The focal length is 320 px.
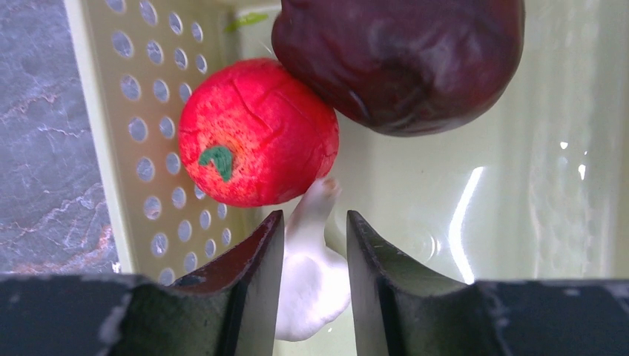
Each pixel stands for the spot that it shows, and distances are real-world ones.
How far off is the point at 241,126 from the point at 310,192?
42mm

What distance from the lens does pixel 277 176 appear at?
116 mm

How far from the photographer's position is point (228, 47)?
17.2 centimetres

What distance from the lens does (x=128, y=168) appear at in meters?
0.112

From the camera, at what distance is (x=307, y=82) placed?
0.119 metres

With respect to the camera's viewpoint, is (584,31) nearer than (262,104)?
No

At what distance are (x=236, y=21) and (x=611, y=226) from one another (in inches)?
8.30

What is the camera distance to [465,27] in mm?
91

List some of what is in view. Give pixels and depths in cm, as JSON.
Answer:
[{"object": "pale green basket", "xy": [148, 111], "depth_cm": 12.2}, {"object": "orange-red peach-like fruit", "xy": [256, 133], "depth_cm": 11.1}]

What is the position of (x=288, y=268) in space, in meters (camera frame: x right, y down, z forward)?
(-0.016, 0.045, 0.161)

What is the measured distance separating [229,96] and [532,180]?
5.72 inches

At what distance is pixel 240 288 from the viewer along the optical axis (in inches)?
2.66

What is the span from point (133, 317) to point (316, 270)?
0.134 m

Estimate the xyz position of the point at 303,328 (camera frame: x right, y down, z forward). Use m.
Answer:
(-0.008, 0.078, 0.166)

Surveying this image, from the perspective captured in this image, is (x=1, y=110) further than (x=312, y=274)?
Yes

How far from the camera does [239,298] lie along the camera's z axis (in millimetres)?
62

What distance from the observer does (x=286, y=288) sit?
16.2cm

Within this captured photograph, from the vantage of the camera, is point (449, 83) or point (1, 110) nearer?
point (449, 83)
